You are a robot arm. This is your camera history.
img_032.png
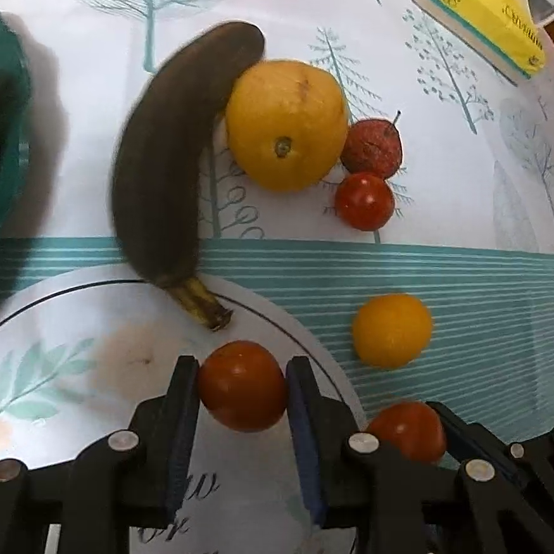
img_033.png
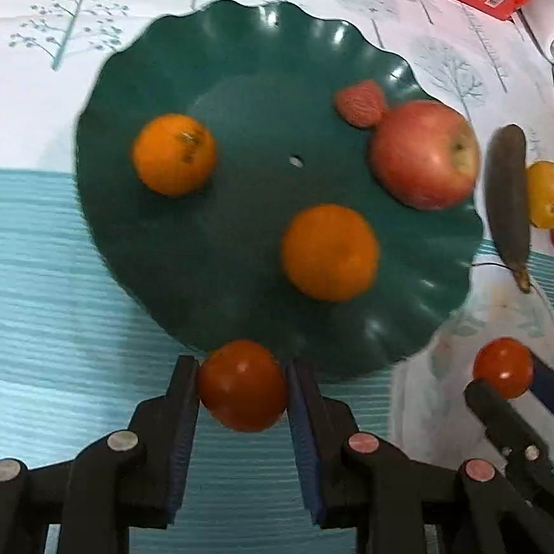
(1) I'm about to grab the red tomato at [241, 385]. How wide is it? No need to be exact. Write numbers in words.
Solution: Three centimetres.
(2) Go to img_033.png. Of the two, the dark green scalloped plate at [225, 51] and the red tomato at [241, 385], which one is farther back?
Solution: The dark green scalloped plate.
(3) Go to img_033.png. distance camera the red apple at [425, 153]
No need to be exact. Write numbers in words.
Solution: Eighteen centimetres.
